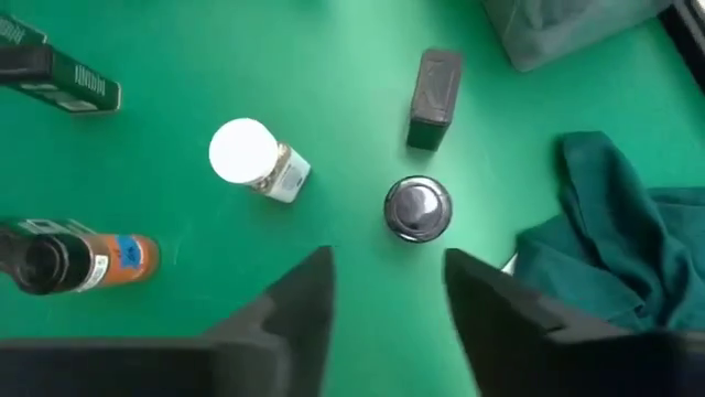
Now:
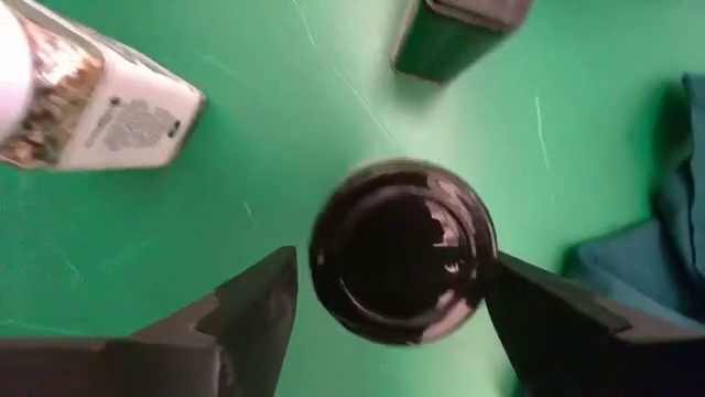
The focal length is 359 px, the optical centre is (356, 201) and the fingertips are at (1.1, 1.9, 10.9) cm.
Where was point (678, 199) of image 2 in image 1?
[571, 197]
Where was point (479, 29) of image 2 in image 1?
[436, 125]
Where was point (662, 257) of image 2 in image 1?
[570, 229]
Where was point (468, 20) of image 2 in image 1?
[431, 123]
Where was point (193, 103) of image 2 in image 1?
[307, 170]
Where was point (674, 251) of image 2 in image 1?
[576, 227]
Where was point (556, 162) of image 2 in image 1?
[502, 184]
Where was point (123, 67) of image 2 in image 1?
[294, 153]
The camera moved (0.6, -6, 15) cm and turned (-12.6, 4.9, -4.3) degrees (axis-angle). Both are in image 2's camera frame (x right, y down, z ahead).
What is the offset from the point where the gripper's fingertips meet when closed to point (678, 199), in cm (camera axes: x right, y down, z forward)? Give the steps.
Same point in image 1: (571, 197)
Lens distortion: small
Without the rotation = (571, 197) rotated by (12.6, -4.9, 4.3) degrees = (538, 134)
Parallax in x = 538 - 678 = -140 px
Pixels from centre = 538 - 356 = 182 px
Depth = (focal length * move right - pixels from centre * move ahead) / parallax = (359 * 0.6 - 182 * 15) / (-140) = (215.4 - 2730) / (-140) = -2514.6 / (-140) = 18.0 cm
Right of the camera ≈ 16.4 cm
Down from the camera ≈ -0.1 cm
Offset = (right, down, depth) - fingertips = (16.4, -0.1, 18.0) - (1.1, 1.9, 10.9) = (15.3, -2.0, 7.1) cm
Is that point where the fingertips would close? no
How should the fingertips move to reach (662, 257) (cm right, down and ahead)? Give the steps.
Same point in image 1: (570, 229)
Lens distortion: small
Without the rotation = (570, 229) rotated by (12.6, -4.9, 4.3) degrees = (531, 164)
Parallax in x = 531 - 662 = -131 px
Pixels from centre = 531 - 356 = 175 px
Depth = (focal length * move right - pixels from centre * move ahead) / parallax = (359 * 0.6 - 175 * 15) / (-131) = (215.4 - 2625) / (-131) = -2409.6 / (-131) = 18.4 cm
Right of the camera ≈ 16.0 cm
Down from the camera ≈ 2.9 cm
Offset = (right, down, depth) - fingertips = (16.0, 2.9, 18.4) - (1.1, 1.9, 10.9) = (14.9, 1.0, 7.5) cm
Is that point where the fingertips would close? no
